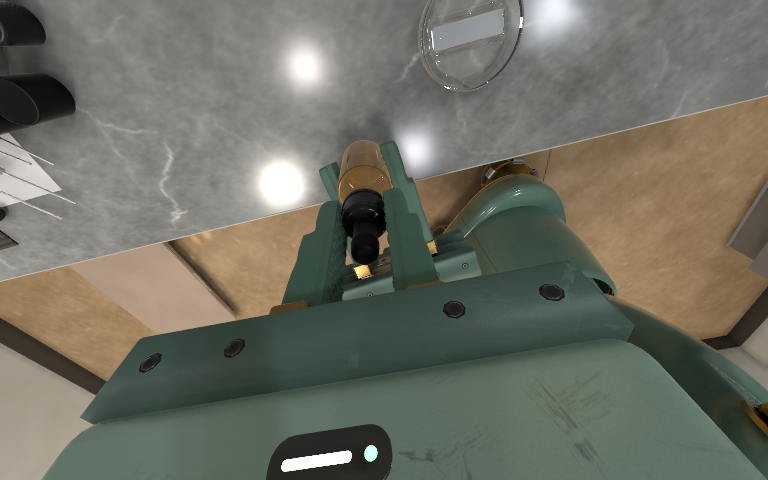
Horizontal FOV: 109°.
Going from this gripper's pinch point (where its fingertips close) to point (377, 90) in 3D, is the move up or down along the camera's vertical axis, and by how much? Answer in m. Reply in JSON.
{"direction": "up", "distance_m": 0.088}

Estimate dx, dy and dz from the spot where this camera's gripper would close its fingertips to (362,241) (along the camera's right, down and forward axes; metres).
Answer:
(0.001, 0.017, -0.034)

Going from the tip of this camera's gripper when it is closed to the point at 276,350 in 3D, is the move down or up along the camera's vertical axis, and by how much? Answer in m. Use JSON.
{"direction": "down", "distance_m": 0.040}

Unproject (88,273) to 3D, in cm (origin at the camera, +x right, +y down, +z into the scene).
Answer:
(-122.4, 13.9, 113.7)

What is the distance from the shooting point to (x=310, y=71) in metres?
0.183

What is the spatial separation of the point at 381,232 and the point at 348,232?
0.056ft

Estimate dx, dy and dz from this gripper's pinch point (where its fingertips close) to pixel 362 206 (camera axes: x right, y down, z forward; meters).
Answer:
(0.000, 0.000, -0.018)

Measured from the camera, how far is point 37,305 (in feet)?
4.266

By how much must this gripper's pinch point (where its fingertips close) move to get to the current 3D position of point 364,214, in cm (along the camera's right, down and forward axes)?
(0.1, 0.4, -1.7)

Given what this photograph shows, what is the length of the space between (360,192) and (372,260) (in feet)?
0.140

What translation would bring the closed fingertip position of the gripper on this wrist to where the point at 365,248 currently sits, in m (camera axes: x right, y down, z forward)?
(0.003, 0.020, -0.035)

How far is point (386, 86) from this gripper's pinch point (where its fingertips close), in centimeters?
9.9

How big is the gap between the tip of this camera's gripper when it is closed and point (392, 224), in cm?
3.9

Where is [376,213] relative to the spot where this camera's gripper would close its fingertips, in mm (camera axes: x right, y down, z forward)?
(7, 3, -16)

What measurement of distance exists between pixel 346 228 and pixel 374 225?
15 millimetres

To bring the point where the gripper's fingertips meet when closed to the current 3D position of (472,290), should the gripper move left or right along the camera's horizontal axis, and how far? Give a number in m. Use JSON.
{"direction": "right", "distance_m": 0.031}

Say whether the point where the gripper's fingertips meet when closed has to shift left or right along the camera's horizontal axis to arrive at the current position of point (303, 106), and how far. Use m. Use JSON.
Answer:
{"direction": "left", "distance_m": 0.046}

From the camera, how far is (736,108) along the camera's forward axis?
0.965 metres

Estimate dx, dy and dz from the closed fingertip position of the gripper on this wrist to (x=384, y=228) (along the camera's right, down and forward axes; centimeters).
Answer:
(1.1, 1.0, -1.0)

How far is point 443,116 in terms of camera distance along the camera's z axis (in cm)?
20.4
